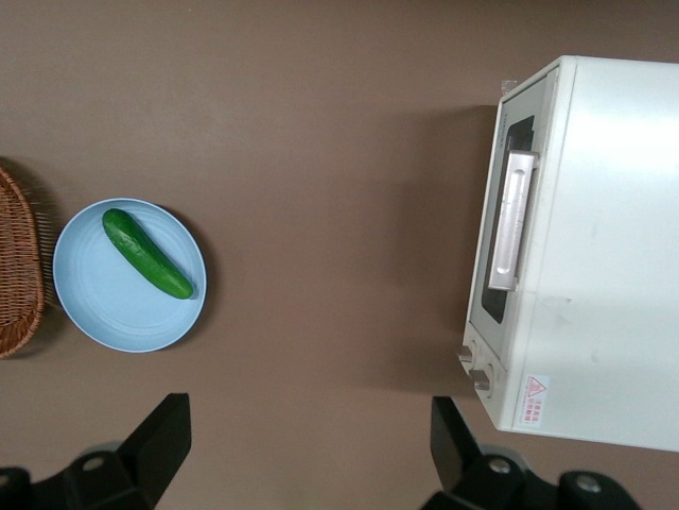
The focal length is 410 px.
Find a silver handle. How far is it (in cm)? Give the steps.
Location: (522, 162)
Edge pixels: (502, 289), (523, 150)
Size in the image = sqrt((523 - 502)^2 + (289 - 150)^2) = 141 px
Actual size: about 13.2 cm
Distance from the camera = focal length * actual size / size in the image = 410 * 13.2 / 141 = 38.4 cm
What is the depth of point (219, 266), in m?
0.599
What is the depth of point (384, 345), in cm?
60.9
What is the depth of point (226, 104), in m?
0.564
